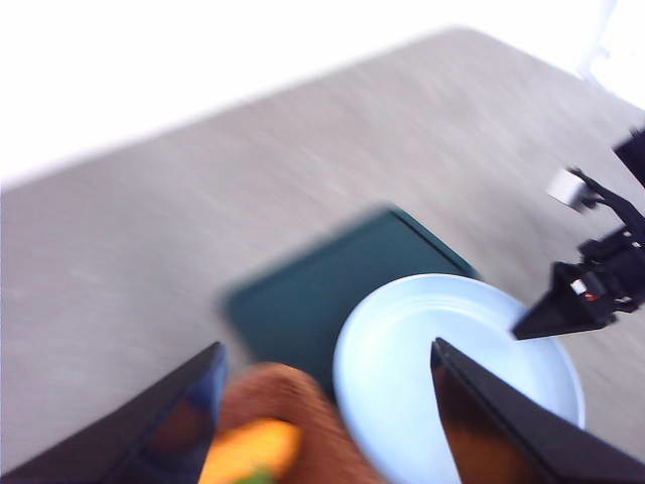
Operator: Estimate how far from the lens the plate seen at column 403, row 352 is.
a) 218mm b) 437mm
Robot: b
Operator: Using depth, how far is the plate seen at column 403, row 352 from the surface at column 290, row 129?
a) 662mm b) 449mm
Robot: b
Operator: From the camera's viewpoint, is the surface at column 179, row 382 closer in than the surface at column 290, row 129?
a) Yes b) No
Robot: a
